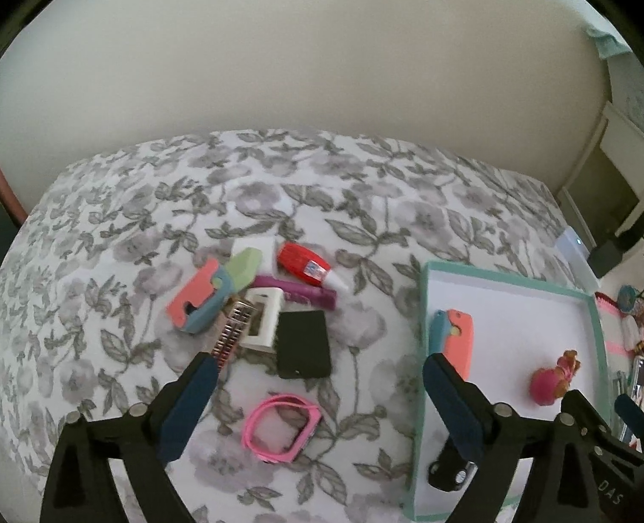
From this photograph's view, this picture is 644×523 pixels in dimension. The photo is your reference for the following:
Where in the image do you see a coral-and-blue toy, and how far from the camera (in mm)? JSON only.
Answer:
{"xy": [201, 301], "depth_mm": 214}

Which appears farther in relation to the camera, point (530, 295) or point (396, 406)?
point (530, 295)

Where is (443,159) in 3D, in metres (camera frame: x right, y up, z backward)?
(0.208, 0.179, -0.393)

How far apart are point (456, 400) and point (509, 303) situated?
0.237m

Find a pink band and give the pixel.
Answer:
(281, 429)

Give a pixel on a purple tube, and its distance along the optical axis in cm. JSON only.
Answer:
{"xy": [299, 292], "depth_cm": 23.2}

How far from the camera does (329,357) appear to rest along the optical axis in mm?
188

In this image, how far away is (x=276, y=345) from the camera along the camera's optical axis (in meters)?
0.194

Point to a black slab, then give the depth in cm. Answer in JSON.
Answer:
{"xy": [303, 350], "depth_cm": 19.1}

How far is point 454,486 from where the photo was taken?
0.120m

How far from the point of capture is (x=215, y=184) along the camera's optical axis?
0.341 metres

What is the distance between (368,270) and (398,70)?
0.360 m

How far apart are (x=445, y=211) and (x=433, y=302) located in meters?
0.128

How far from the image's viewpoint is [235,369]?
0.672 feet

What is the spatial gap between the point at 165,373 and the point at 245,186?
24.8 cm

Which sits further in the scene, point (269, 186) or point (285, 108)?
point (285, 108)

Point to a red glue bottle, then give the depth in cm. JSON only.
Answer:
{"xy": [303, 263], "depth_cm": 24.6}

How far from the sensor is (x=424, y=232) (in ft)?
0.969

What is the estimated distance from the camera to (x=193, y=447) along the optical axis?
161mm

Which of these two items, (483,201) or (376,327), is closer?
(376,327)

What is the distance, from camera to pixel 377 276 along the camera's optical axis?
26.0 cm

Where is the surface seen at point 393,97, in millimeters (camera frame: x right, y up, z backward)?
(127, 295, -389)
